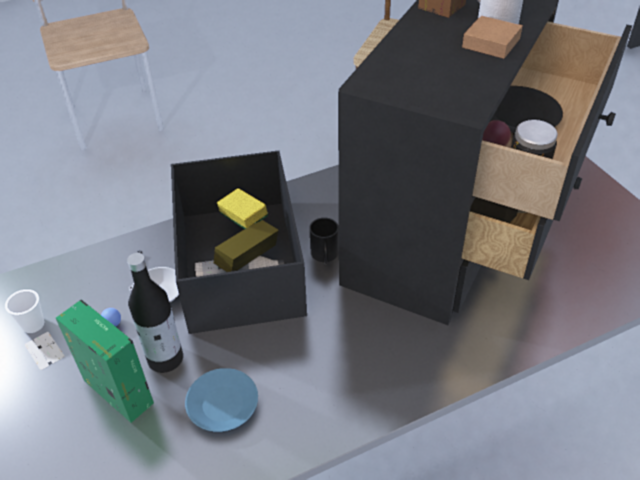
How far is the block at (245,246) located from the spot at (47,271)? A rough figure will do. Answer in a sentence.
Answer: In the real scene, the block at (245,246) and the spot at (47,271) are separated by 0.5 metres, point to point.
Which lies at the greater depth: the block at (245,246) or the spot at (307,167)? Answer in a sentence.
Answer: As for the block at (245,246) and the spot at (307,167), the farther away is the spot at (307,167).
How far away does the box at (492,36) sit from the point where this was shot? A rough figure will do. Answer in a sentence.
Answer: In this image, the depth of the box at (492,36) is roughly 1.3 metres.
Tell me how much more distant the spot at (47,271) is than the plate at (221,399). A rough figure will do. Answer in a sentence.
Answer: The depth of the spot at (47,271) minus the depth of the plate at (221,399) comes out to 0.3 metres.
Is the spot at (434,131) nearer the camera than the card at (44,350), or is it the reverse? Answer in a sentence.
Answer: Between the spot at (434,131) and the card at (44,350), the lens is nearest to the spot at (434,131).
